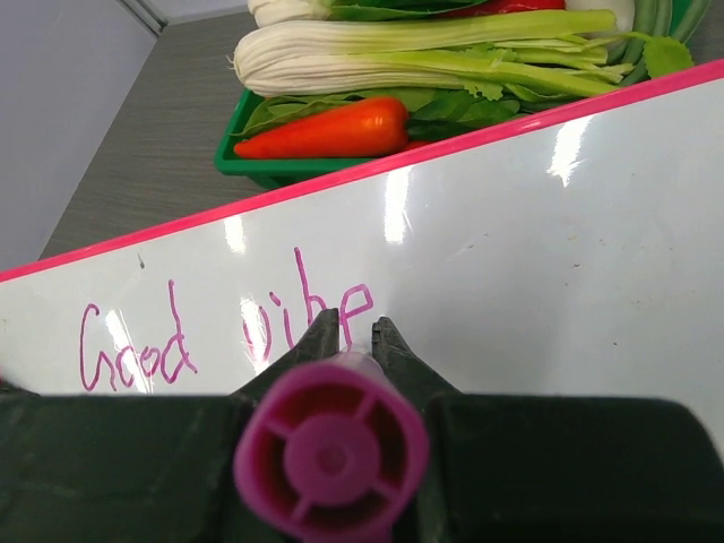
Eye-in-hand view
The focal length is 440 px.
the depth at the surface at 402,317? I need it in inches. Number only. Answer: 7
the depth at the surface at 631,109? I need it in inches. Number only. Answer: 6
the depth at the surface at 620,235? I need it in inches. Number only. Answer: 6
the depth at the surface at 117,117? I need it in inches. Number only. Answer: 26
